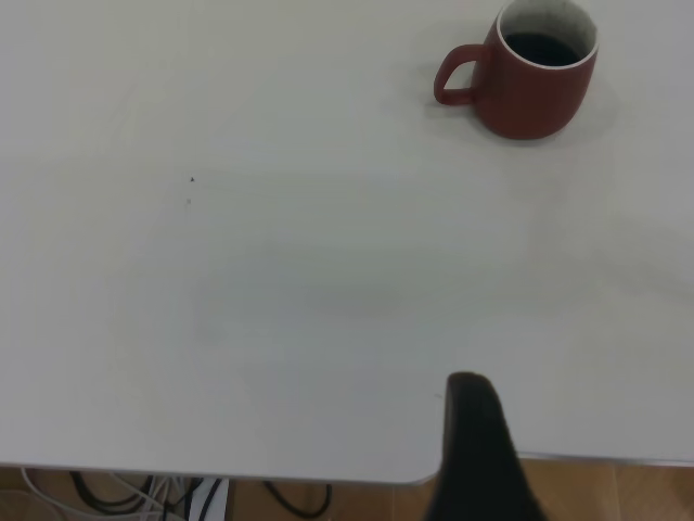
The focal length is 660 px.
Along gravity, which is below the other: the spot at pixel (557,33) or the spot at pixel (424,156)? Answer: the spot at pixel (424,156)
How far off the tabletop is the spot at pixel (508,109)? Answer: 4.9 centimetres
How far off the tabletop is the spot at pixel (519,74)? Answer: 8.9 centimetres
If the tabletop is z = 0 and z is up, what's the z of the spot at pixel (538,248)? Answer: 0.0 centimetres
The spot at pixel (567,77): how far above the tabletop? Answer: 9.1 centimetres
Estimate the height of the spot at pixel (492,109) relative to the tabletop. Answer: 3.8 centimetres
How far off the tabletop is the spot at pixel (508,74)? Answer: 8.3 centimetres
